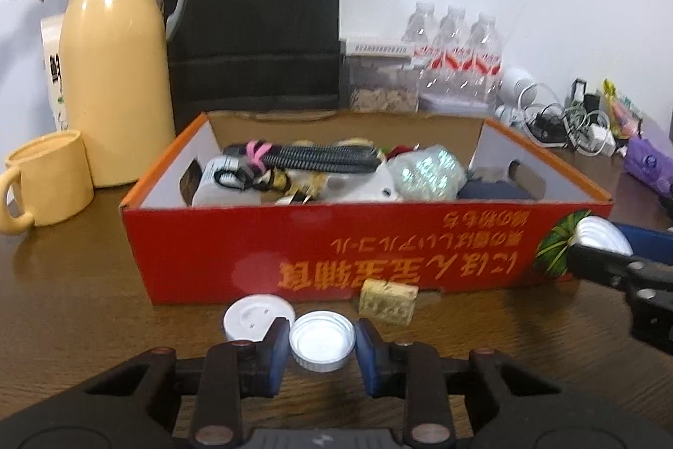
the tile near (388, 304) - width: 0.033 metres
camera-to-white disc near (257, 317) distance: 0.202 metres
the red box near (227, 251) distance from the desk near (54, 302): 0.151 metres
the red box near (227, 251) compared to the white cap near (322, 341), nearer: the white cap
